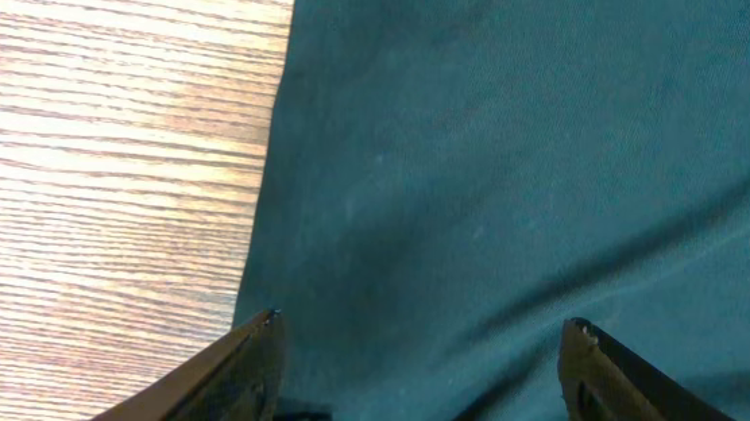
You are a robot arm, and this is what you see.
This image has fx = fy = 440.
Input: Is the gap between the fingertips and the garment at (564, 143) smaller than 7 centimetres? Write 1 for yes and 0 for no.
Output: 0
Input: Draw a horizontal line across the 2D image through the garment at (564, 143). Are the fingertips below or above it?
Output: below
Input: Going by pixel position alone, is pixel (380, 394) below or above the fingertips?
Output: below
